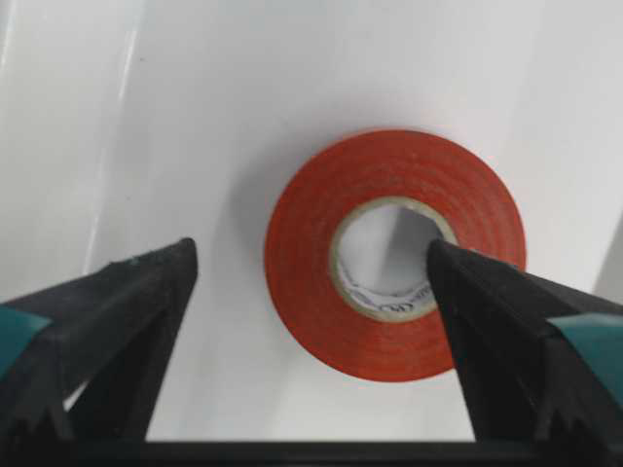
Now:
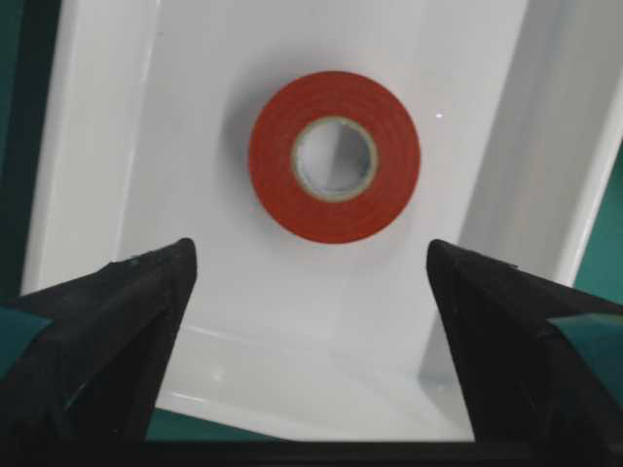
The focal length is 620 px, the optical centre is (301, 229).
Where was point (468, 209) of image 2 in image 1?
hidden
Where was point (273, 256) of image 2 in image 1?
[293, 380]
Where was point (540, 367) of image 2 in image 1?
on the gripper
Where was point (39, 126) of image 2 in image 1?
out of view
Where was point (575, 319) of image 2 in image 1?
on the gripper
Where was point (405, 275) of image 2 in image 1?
hidden
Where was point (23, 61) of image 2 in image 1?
out of view
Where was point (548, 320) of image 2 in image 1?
on the gripper
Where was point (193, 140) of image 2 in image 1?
[182, 215]
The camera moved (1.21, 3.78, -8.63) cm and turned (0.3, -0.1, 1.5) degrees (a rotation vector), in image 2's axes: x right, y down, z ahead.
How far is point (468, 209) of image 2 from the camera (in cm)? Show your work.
Same point in image 1: hidden, so can't triangulate
Depth by eye: about 27.9 cm
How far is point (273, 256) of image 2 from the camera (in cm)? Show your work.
Same point in image 1: (293, 380)
Lens distortion: small
Without the rotation = (293, 380) rotated by (-0.3, 0.1, -1.5) degrees = (298, 384)
Shift in y = 384 - 256 = 128 px
Pixels from centre = 384 - 229 = 155 px
Depth = (focal length * move down - pixels from centre * move ahead) / shift = (620 * 3.78 - 155 * (-8.63)) / 128 = (2343.6 - (-1337.65)) / 128 = 3681.25 / 128 = 28.8 cm
